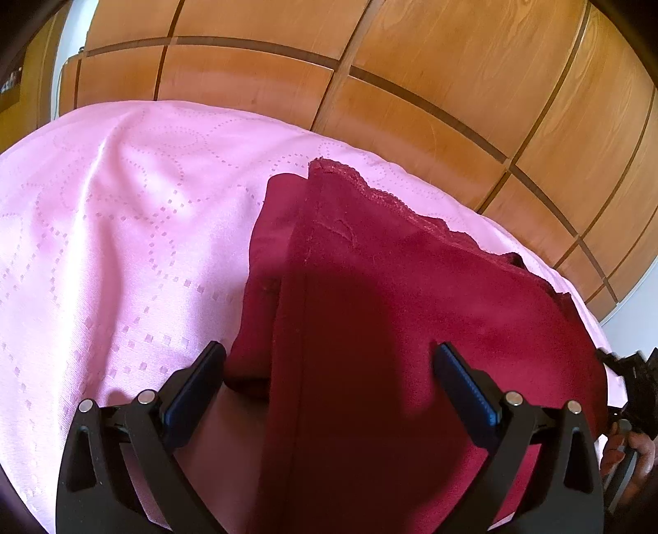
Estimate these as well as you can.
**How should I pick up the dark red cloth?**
Pinch a raised fold or edge gently, taking care not to grab the fabric underneath.

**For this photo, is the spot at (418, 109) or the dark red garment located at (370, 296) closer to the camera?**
The dark red garment located at (370, 296).

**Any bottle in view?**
No, there's no bottle in view.

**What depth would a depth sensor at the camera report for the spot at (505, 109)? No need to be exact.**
Roughly 313 mm.

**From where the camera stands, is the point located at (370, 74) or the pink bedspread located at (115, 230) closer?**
The pink bedspread.

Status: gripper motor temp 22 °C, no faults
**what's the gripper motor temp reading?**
22 °C

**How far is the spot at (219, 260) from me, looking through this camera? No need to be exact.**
Roughly 133 mm.

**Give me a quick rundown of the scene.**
A dark red piece of cloth lies folded on a shiny pink fabric surface, with curved-looking wood panelling behind it. Black gripper jaws show at the bottom, and a hand with another black device is at the right edge.

